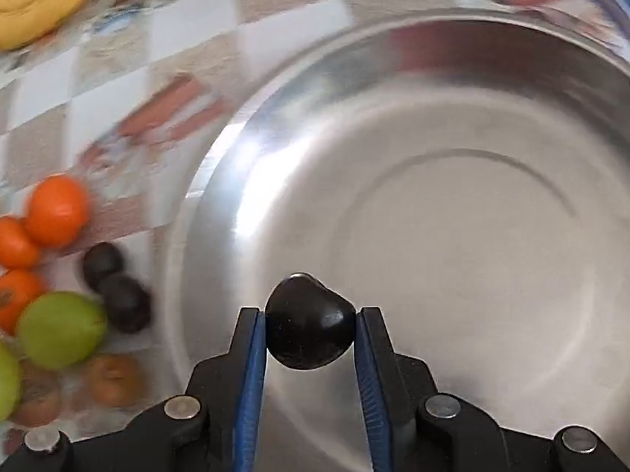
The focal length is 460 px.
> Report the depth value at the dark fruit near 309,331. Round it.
Measured from the camera, the dark fruit near 309,331 is 0.12 m away.
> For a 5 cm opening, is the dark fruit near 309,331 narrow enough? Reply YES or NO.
YES.
